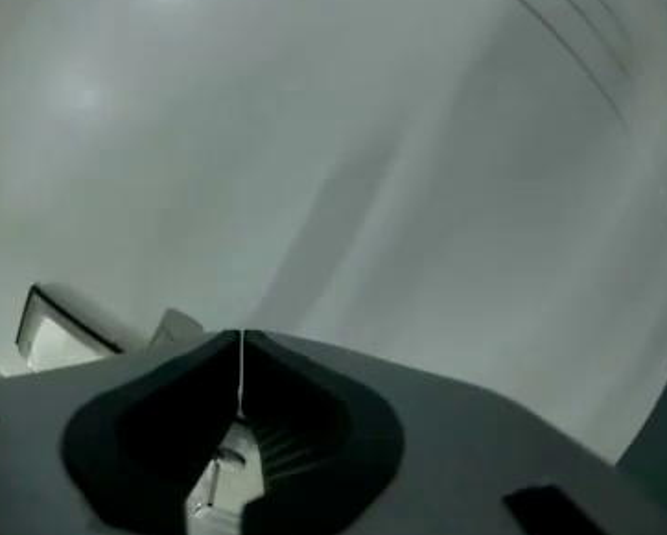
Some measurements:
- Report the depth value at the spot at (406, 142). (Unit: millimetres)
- 183 millimetres
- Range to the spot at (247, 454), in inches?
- 8.3 inches
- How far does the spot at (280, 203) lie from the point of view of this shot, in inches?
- 6.8 inches
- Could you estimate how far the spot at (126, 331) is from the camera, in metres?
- 0.172 metres
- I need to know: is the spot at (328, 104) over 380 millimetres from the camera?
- no
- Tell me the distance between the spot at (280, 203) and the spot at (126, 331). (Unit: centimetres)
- 15.0 centimetres
